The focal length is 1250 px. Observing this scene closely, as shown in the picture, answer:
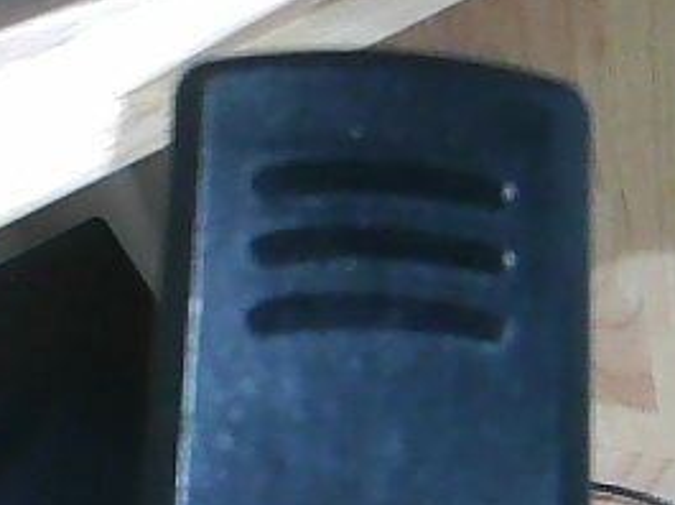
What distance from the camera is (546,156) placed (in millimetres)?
86

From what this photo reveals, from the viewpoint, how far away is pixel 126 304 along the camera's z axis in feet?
2.443

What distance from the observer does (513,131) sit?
0.281 ft

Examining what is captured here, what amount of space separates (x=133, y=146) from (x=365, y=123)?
25.5 centimetres

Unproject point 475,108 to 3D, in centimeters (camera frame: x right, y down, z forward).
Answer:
(0.9, -1.0, 8.5)

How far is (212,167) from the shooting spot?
82mm

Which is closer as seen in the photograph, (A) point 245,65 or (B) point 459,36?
(A) point 245,65

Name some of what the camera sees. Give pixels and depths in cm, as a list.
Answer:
- black stapler [373,368]: 8.1 cm

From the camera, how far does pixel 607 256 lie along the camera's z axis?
70.3 centimetres

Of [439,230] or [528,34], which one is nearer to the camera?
[439,230]

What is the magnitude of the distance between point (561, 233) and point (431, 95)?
13mm

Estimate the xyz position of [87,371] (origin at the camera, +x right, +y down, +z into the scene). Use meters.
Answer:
(-0.142, 0.068, 0.715)

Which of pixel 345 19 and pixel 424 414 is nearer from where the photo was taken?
pixel 424 414

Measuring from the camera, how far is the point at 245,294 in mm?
81

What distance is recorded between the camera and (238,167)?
0.082 m

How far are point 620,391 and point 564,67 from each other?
19.5cm

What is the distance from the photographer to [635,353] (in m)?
0.717
